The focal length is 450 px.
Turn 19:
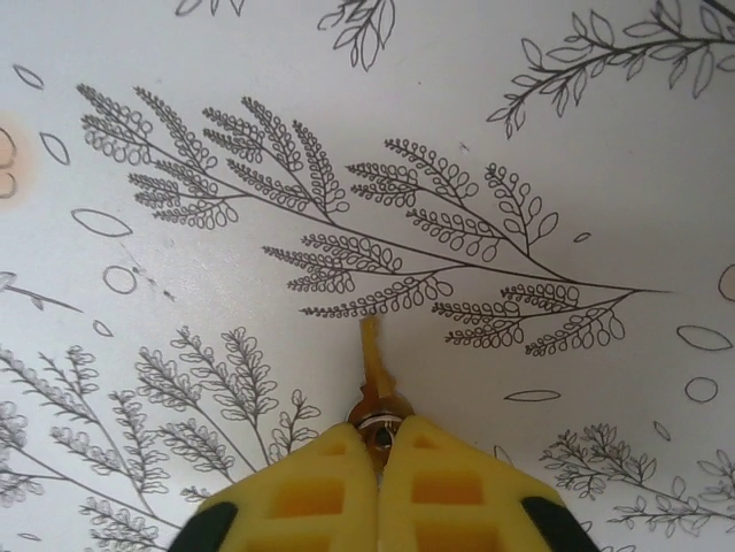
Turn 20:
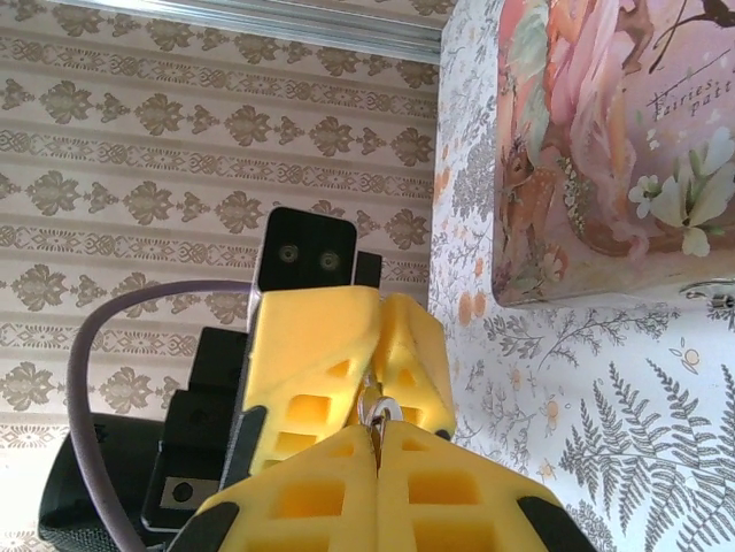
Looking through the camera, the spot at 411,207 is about 75.0 centimetres away.
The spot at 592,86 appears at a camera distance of 16.8 centimetres.
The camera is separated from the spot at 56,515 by 18.5 centimetres.
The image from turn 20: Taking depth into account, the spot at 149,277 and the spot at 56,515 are 54.2 centimetres apart.
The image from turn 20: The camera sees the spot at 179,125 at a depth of 70.2 centimetres.
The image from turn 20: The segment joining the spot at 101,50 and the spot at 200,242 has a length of 33.8 centimetres.
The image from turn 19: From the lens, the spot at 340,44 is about 7.4 centimetres away.
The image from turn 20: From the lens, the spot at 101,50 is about 69.2 centimetres away.
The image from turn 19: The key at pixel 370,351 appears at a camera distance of 8.8 centimetres.
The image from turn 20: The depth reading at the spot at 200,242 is 69.4 centimetres.
